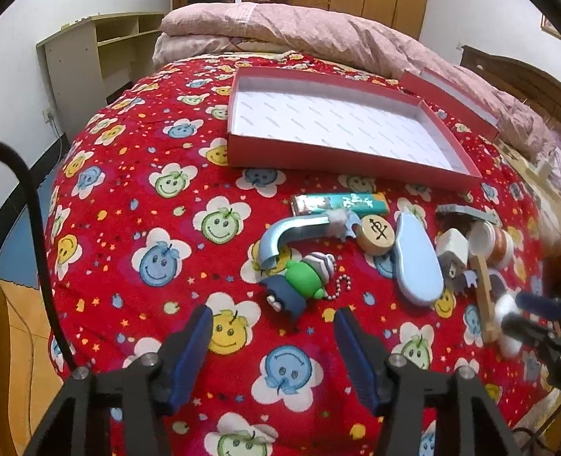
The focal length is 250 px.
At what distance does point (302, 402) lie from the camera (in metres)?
0.110

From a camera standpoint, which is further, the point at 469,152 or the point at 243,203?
the point at 469,152

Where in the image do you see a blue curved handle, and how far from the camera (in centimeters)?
(294, 232), 16.2 centimeters

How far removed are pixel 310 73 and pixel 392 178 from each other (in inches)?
7.31

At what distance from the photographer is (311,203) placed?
182mm

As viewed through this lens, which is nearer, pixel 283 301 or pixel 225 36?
pixel 283 301

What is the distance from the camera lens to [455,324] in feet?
0.488

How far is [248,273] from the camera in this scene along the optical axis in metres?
0.156

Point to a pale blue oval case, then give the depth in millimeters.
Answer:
(418, 265), 161 millimeters

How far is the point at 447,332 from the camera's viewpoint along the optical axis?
14.5 centimetres

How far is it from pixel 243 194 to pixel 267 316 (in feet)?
0.310

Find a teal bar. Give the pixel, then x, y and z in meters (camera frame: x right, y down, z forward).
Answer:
(339,204), at (0.044, -0.018, 0.184)

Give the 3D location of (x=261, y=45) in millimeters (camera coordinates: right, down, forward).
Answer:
(-56, -608, 666)

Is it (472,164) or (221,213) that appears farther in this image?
(472,164)

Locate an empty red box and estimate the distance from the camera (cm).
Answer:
[347,159], 19.9 cm

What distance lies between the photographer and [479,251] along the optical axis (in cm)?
17.0

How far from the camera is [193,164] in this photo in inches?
7.90

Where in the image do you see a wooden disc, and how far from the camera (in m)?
(377, 234), 0.173 m

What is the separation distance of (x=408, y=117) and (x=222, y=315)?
0.381 m

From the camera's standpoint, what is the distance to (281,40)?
64.7cm

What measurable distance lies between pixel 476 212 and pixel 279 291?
0.190 metres

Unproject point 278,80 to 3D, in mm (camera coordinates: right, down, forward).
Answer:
(-1, -198, 291)
